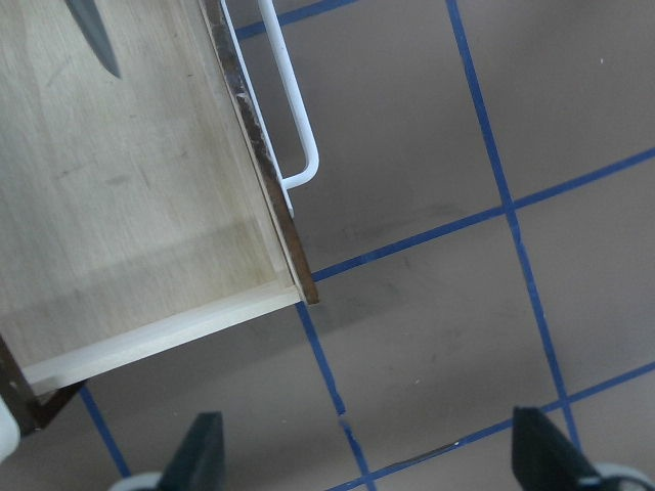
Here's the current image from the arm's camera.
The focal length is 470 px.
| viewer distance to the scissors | 0.203 m |
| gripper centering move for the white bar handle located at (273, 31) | Left 0.050 m, up 0.187 m |
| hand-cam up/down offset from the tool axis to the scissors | Up 0.143 m |
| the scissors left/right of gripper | Left |
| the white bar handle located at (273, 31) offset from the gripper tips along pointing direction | 0.173 m |
